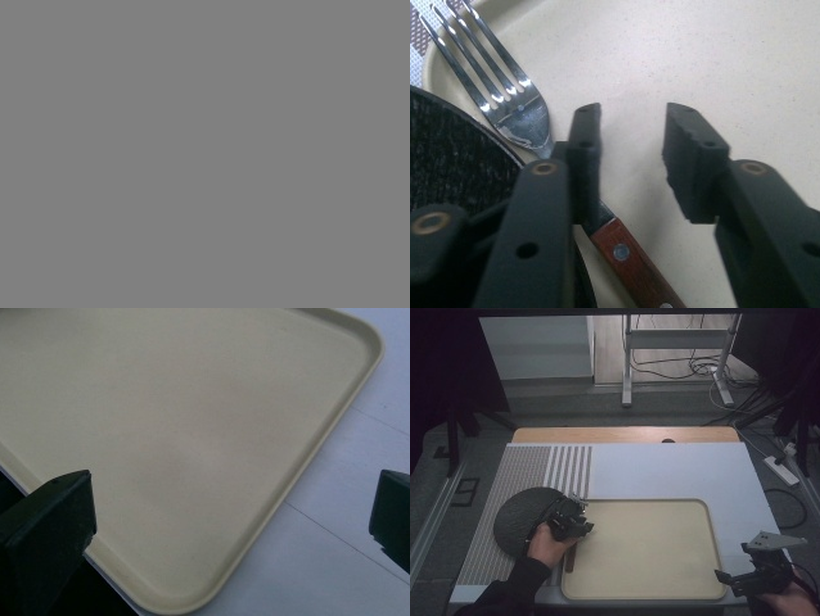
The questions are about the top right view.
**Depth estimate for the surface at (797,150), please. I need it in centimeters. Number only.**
12.9

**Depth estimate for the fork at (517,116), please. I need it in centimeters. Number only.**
11.8

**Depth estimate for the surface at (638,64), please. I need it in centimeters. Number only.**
12.9

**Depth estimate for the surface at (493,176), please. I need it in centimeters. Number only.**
9.8

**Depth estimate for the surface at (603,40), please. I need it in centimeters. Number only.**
13.0

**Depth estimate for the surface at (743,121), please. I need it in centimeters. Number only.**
12.9

